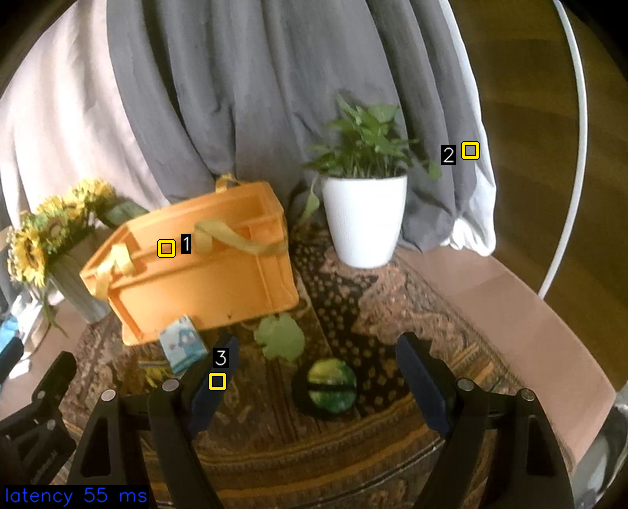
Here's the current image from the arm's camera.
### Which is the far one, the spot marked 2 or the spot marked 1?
the spot marked 2

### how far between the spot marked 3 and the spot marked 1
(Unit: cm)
20.8cm

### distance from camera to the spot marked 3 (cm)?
8.0cm

